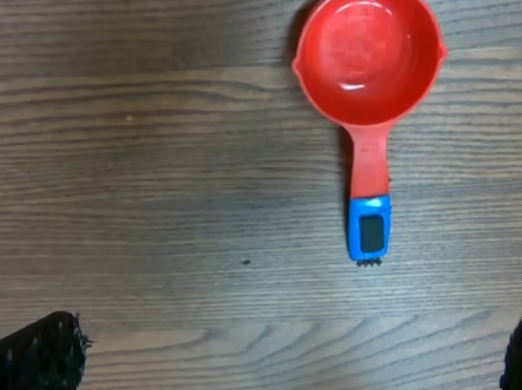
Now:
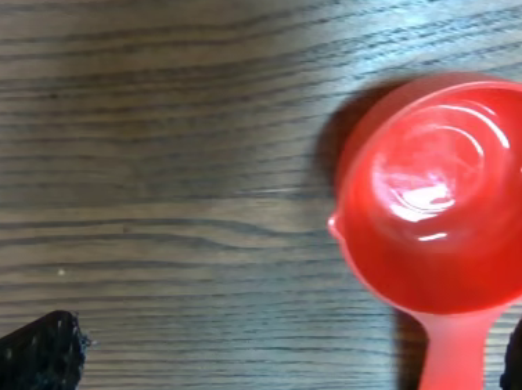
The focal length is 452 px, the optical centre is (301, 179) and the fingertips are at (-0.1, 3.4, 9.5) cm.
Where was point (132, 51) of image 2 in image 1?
out of view
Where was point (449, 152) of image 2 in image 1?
[368, 34]
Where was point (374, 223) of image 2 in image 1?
[322, 76]
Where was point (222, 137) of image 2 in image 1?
[229, 26]
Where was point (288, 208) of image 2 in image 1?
[271, 73]
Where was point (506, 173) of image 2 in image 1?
[400, 44]
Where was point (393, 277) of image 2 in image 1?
[333, 105]
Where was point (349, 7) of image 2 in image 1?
out of view
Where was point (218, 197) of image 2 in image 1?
[227, 65]
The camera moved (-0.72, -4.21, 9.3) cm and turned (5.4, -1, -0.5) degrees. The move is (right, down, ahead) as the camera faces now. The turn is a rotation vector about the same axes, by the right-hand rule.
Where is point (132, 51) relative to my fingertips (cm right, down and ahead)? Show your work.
Same point in image 1: out of view, so can't triangulate
Depth ≈ 12.9 cm
Right of the camera = (x - centre x) · depth / focal length = (132 - 301) · 12.9 / 452 = -4.8 cm
Down from the camera = (y - centre y) · depth / focal length = (51 - 179) · 12.9 / 452 = -3.7 cm
Offset = (right, down, depth) - fingertips = (-4.8, -3.7, 12.9) - (-0.1, 3.4, 9.5) = (-4.7, -7.1, 3.4) cm
Between the fingers? no
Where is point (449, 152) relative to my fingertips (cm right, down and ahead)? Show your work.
Same point in image 1: (368, 34)
Lens distortion: small
Corrected for the turn = (368, 34) rotated by (-5.4, 1, 0.5) degrees = (375, 80)
Parallax in x = 375 - 449 = -74 px
Pixels from centre = 375 - 301 = 74 px
Depth = (focal length · move right - pixels from centre · move ahead) / parallax = (452 · (-0.72) - 74 · 9.3) / (-74) = (-325.44 - 688.2) / (-74) = -1013.64 / (-74) = 13.7 cm
Right of the camera = (x - centre x) · depth / focal length = (449 - 301) · 13.7 / 452 = 4.5 cm
Down from the camera = (y - centre y) · depth / focal length = (152 - 179) · 13.7 / 452 = -0.8 cm
Offset = (right, down, depth) - fingertips = (4.5, -0.8, 13.7) - (-0.1, 3.4, 9.5) = (4.6, -4.2, 4.2) cm
Between the fingers? no
